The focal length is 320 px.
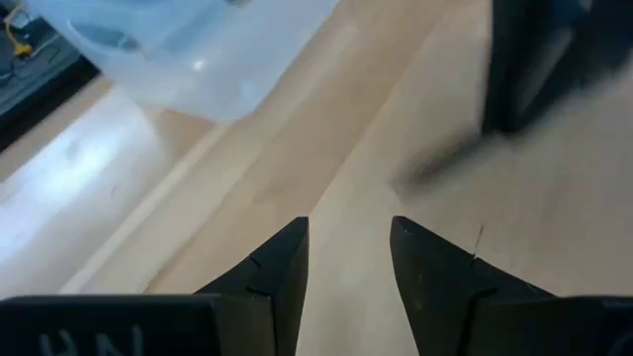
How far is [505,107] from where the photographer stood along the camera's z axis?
128 mm

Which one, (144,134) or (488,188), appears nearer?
(488,188)

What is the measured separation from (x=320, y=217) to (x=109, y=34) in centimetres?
15.1

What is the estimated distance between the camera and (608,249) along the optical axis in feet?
0.416

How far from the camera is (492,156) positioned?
0.160m

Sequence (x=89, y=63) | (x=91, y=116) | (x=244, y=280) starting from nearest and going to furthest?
(x=244, y=280)
(x=91, y=116)
(x=89, y=63)

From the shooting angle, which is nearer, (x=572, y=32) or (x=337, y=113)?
(x=572, y=32)

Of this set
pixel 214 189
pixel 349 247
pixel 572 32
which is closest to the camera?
pixel 572 32

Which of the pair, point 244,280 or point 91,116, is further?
point 91,116

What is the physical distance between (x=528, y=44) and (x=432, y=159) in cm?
6.4

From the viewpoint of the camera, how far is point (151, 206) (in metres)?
0.180

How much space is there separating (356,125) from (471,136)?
62 mm

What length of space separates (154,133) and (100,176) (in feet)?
0.139

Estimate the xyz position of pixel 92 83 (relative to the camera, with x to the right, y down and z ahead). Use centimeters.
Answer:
(-19.0, -8.2, 26.5)

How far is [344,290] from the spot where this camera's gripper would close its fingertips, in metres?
0.038

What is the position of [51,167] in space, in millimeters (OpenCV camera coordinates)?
(-181, -9, 215)

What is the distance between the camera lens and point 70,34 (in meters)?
0.191

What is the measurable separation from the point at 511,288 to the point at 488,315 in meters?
0.012

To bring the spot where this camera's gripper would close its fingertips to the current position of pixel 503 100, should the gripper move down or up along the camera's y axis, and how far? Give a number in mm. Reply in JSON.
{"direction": "up", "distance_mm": 52}

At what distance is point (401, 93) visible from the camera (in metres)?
0.196

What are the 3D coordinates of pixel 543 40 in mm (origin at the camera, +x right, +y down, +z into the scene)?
(80, -51, 114)

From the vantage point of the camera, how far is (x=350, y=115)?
19.3 centimetres

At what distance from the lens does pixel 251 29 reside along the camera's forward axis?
177 mm

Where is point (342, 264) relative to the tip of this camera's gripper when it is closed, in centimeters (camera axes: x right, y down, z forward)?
(0.0, 1.8, 3.3)

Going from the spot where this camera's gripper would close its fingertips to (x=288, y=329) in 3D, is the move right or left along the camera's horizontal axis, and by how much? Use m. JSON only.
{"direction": "left", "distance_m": 0.018}

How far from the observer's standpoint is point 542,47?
113 millimetres
